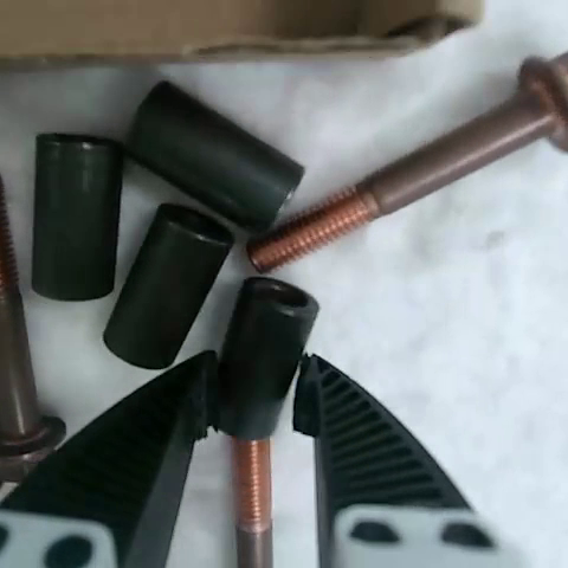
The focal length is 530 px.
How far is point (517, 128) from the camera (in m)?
0.102
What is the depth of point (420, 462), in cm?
9.2
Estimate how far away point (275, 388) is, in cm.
11.9
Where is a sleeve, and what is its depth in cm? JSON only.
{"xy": [271, 321], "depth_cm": 11.2}
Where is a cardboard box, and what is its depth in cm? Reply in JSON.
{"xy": [154, 31], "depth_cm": 10.8}
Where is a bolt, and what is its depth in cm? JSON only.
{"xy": [251, 504], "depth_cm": 13.7}
